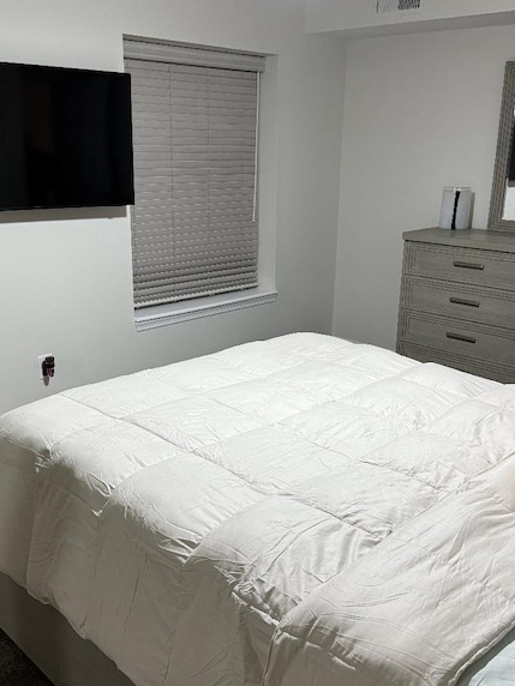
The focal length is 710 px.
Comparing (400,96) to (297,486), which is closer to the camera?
(297,486)

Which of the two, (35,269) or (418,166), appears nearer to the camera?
(35,269)

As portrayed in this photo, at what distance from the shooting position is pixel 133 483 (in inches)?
70.0

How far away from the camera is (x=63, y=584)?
71.6 inches

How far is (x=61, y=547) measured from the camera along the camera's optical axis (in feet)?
6.12

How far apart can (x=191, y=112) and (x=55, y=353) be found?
1.66 meters

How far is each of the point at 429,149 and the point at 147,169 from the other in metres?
1.89

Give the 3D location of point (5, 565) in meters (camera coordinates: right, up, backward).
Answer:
(-0.72, -0.64, -2.01)

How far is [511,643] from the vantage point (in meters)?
1.27

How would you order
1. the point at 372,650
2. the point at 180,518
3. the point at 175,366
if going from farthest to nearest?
the point at 175,366 > the point at 180,518 > the point at 372,650

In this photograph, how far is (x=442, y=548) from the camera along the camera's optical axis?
147cm

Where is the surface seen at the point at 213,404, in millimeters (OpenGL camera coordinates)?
(-144, -200, -2298)

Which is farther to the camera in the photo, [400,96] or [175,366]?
[400,96]

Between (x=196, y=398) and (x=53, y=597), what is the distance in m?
0.77

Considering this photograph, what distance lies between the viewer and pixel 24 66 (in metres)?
3.21

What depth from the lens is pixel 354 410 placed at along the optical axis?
2295 millimetres

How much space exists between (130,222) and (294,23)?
69.9 inches

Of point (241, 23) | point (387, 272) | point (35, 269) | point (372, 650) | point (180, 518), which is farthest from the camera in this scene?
point (387, 272)

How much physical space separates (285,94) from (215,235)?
1.01 m

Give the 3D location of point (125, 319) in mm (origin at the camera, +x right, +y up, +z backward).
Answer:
(-744, 132, -3969)

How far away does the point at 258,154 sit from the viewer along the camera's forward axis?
4.68 meters

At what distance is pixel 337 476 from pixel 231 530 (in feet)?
1.21

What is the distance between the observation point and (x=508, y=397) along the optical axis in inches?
94.3
